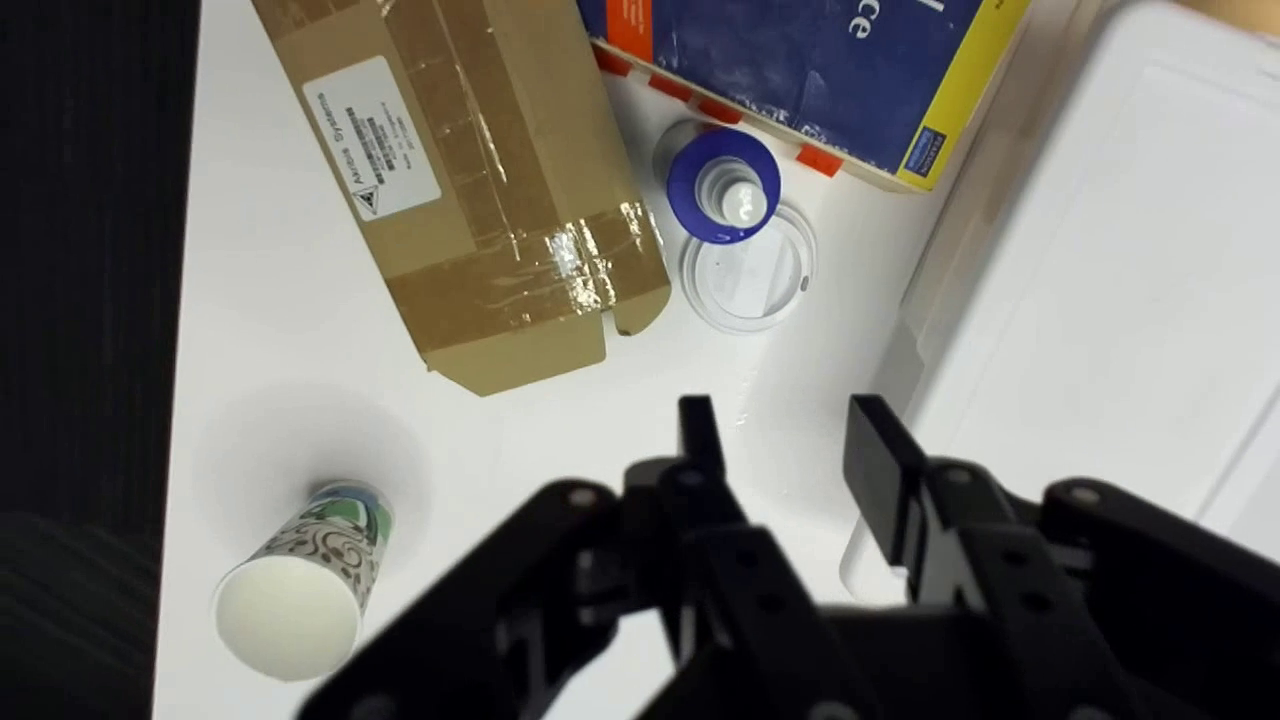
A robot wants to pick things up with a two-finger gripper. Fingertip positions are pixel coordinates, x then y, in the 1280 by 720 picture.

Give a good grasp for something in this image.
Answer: [[653, 133], [784, 245]]

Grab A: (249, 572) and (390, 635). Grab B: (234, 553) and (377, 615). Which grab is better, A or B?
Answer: B

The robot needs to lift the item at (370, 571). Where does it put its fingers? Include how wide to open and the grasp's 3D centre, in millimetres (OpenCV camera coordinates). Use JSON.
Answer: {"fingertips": [[235, 549], [374, 618]], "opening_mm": 90, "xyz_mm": [-204, 133, 440]}

